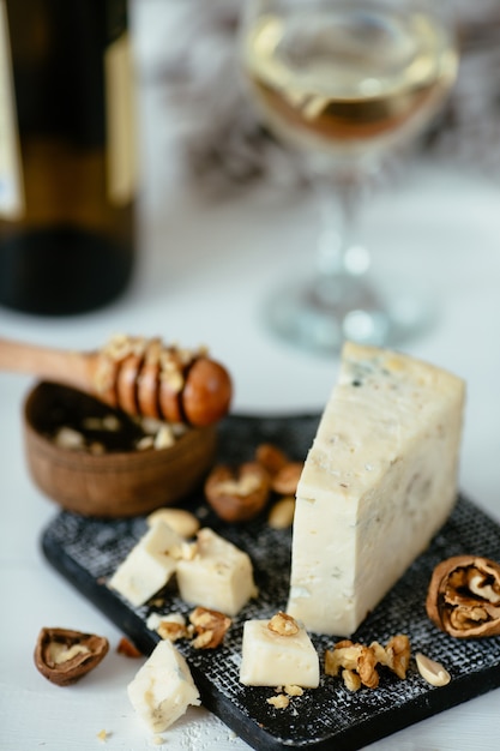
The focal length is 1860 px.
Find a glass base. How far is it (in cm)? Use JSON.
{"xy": [347, 314], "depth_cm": 97.1}
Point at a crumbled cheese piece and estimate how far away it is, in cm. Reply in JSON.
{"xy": [163, 688], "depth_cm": 70.2}
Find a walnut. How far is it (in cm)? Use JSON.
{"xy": [367, 661], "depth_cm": 70.5}
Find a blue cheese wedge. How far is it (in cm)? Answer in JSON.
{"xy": [373, 485], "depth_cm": 70.1}
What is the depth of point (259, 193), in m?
1.059
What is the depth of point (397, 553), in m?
0.754
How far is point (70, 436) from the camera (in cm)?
80.8
